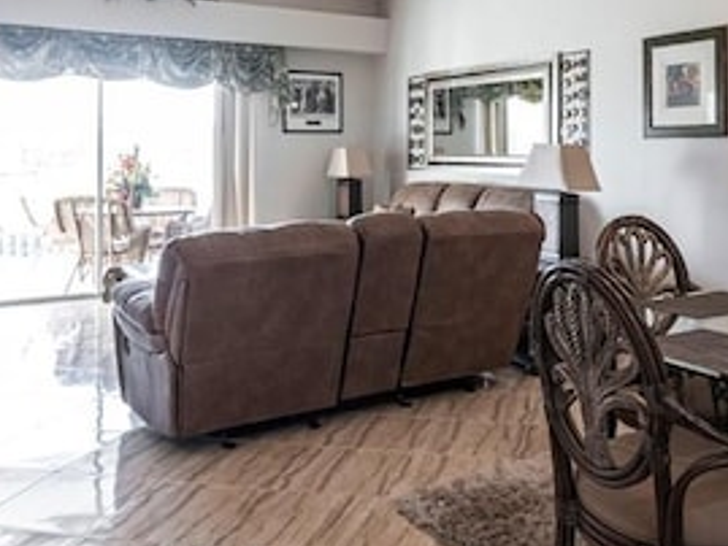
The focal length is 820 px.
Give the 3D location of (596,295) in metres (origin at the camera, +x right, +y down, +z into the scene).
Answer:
(0.52, 0.05, 1.77)

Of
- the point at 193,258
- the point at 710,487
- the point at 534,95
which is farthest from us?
the point at 534,95

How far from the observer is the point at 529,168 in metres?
5.44

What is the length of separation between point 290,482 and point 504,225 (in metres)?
1.52

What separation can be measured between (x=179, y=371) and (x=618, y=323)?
221cm

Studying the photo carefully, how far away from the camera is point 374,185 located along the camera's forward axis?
8.23 metres

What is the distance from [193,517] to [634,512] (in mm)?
1689

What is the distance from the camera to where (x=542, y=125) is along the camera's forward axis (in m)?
5.82

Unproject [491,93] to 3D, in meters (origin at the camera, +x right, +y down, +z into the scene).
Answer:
(1.03, -1.44, 6.39)

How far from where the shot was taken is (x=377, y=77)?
817cm

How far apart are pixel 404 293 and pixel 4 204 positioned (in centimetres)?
459

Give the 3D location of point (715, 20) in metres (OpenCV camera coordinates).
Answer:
(2.00, -1.43, 4.29)

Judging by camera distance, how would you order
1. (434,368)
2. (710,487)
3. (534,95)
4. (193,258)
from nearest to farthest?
(710,487) < (193,258) < (434,368) < (534,95)

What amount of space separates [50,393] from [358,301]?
1.91 metres

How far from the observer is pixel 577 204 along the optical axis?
5496mm

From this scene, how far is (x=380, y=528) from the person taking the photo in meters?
2.93

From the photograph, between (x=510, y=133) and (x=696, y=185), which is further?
(x=510, y=133)

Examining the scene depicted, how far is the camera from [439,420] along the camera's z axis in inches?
156

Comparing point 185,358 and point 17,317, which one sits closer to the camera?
point 185,358

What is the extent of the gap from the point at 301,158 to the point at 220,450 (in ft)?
15.5

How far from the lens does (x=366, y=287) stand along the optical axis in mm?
3751

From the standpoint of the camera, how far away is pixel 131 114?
7480 millimetres
